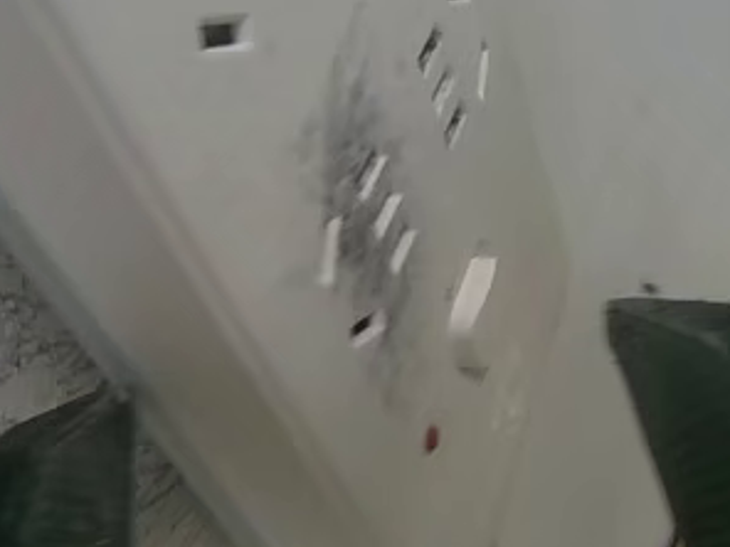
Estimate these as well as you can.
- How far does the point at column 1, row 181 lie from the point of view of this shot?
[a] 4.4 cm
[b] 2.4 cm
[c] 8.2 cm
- [c] 8.2 cm
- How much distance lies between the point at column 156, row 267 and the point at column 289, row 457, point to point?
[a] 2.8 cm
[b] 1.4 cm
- [a] 2.8 cm
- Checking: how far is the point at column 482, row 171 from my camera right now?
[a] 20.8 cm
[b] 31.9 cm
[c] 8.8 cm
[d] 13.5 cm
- [d] 13.5 cm
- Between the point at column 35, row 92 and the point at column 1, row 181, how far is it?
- 1.1 cm
